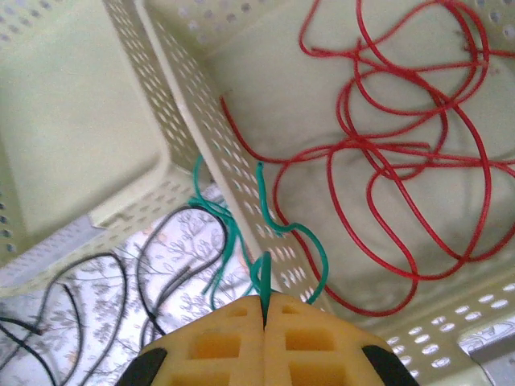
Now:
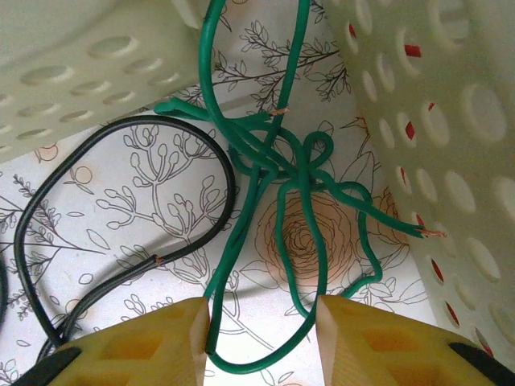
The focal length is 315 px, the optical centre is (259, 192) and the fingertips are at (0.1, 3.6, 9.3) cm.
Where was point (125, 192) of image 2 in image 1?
[179, 243]
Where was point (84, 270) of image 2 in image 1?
[162, 283]
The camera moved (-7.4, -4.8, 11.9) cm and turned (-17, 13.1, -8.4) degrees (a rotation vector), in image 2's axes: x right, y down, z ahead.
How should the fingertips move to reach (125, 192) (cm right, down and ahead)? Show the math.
In image 1: (179, 243)
Lens distortion: small
Corrected for the turn = (179, 243) rotated by (17, -13.1, 8.4) degrees = (95, 130)
Disparity in y = 130 - 192 = -62 px
Pixels from centre = 130 - 192 = -62 px
Depth = (focal length × move down - pixels from centre × move ahead) / disparity = (315 × (-4.8) - (-62) × 11.9) / (-62) = (-1512 - (-737.8)) / (-62) = -774.2 / (-62) = 12.5 cm
Right of the camera = (x - centre x) × depth / focal length = (125 - 259) × 12.5 / 315 = -5.3 cm
Down from the camera = (y - centre y) × depth / focal length = (192 - 192) × 12.5 / 315 = 0.0 cm
From the fingertips = (right, down, depth) - fingertips = (-5.3, 0.0, 12.5) - (0.1, 3.6, 9.3) = (-5.4, -3.6, 3.2) cm
Between the fingers? no
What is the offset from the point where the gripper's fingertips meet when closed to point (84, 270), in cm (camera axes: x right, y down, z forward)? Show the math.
In image 1: (162, 283)
Lens distortion: small
Corrected for the turn = (162, 283) rotated by (17, -13.1, 8.4) degrees = (74, 170)
Disparity in y = 170 - 270 = -100 px
Pixels from centre = 170 - 192 = -22 px
Depth = (focal length × move down - pixels from centre × move ahead) / disparity = (315 × (-4.8) - (-22) × 11.9) / (-100) = (-1512 - (-261.8)) / (-100) = -1250.2 / (-100) = 12.5 cm
Right of the camera ≈ -7.1 cm
Down from the camera ≈ 3.1 cm
From the fingertips = (right, down, depth) - fingertips = (-7.1, 3.1, 12.5) - (0.1, 3.6, 9.3) = (-7.2, -0.5, 3.2) cm
Between the fingers? no
